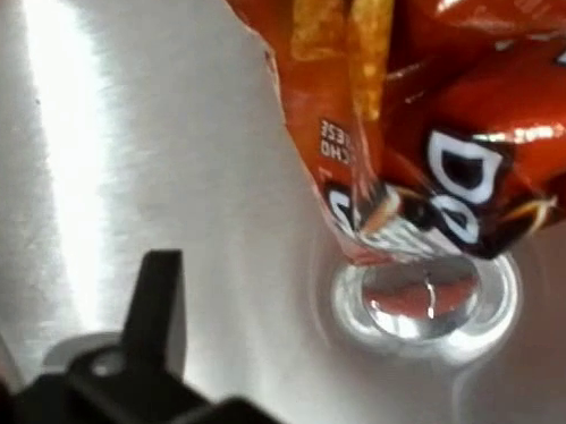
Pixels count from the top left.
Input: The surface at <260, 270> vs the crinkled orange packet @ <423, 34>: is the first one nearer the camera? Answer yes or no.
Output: no
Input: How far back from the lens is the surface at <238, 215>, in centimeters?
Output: about 28.5 centimeters
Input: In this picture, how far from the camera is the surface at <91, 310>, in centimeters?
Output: about 30.9 centimeters
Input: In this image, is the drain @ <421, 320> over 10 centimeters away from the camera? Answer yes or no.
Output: yes
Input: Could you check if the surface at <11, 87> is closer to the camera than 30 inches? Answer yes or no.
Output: yes
